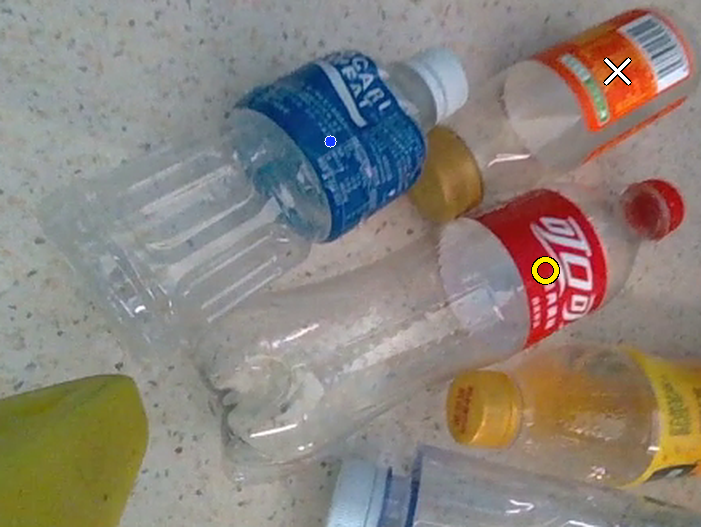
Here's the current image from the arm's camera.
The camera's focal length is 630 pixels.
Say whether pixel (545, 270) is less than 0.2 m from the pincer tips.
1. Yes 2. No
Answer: 1
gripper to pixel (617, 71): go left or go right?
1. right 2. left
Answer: 1
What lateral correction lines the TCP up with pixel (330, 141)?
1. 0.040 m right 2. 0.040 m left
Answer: 2
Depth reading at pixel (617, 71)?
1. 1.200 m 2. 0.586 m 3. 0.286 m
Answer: 3
